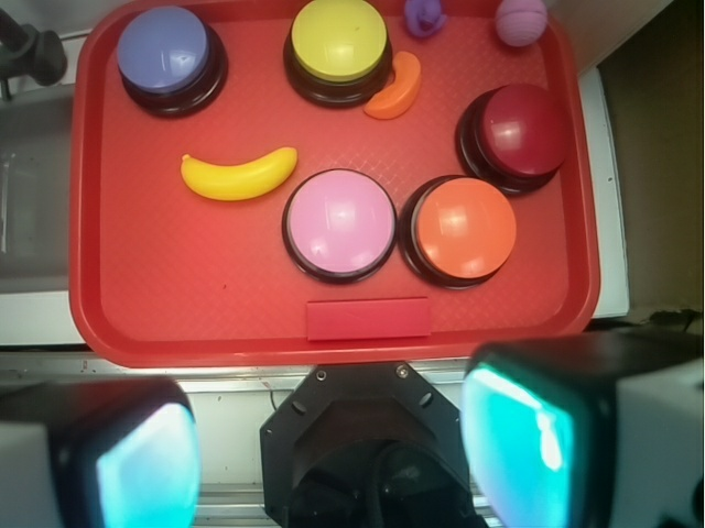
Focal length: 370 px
Going straight from the pink button seen at 339,223 to the spot at pixel 296,134 covers 0.089m.
Measured in 3D, the distance from the spot at pixel 609,129 to the red tray seen at 166,298 is 0.399m.
The pink button seen at 339,223 lies at roughly 0.250m from the camera.
The red tray seen at 166,298 appears at a camera distance of 0.277m.
The 3D distance between the spot at pixel 44,290 and the spot at pixel 290,65 comes to 0.265m.
